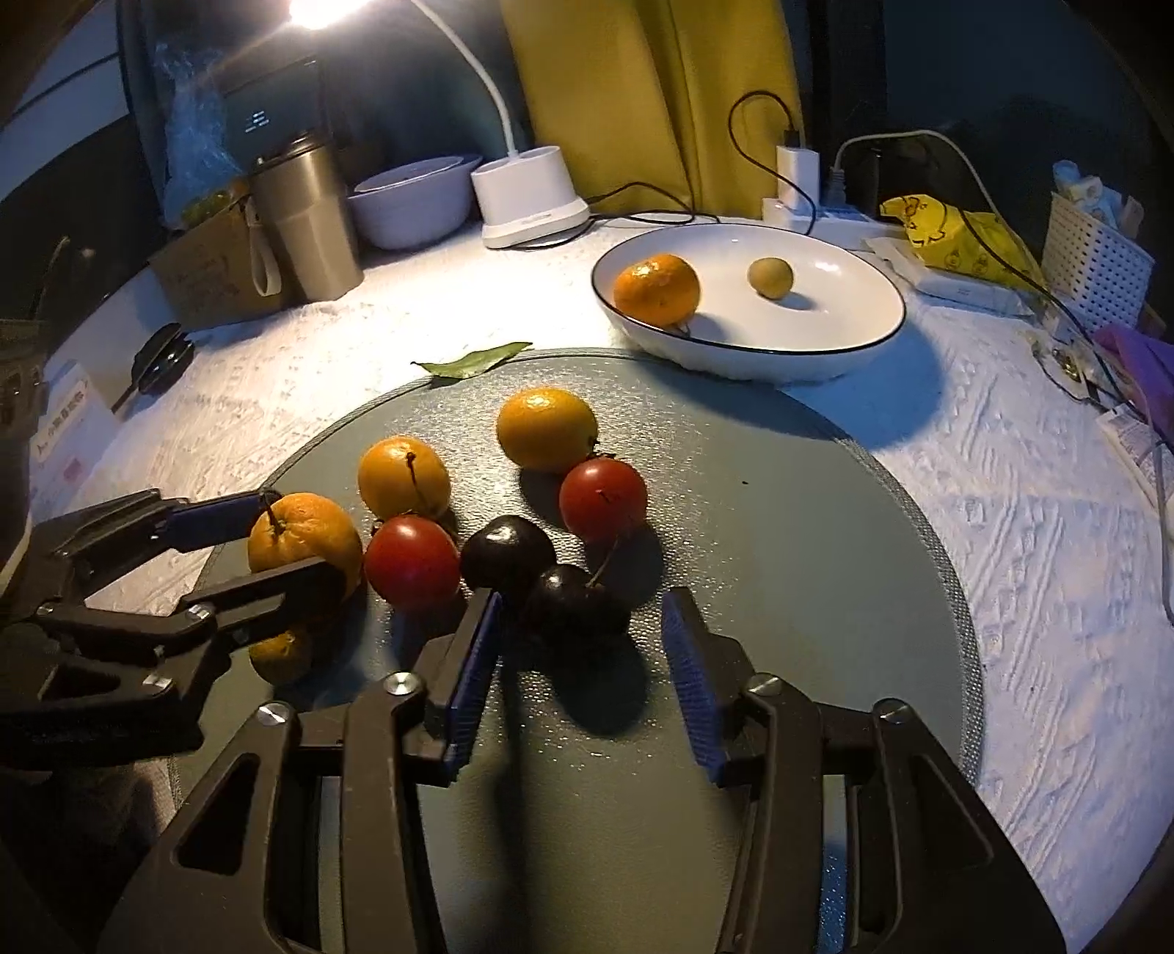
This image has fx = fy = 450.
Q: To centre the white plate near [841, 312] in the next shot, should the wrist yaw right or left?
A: right
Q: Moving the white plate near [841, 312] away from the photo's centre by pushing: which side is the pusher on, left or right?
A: left
